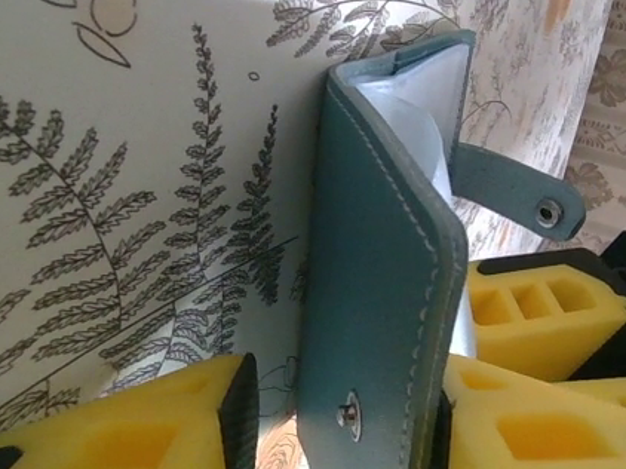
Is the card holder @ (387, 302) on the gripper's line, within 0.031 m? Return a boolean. true
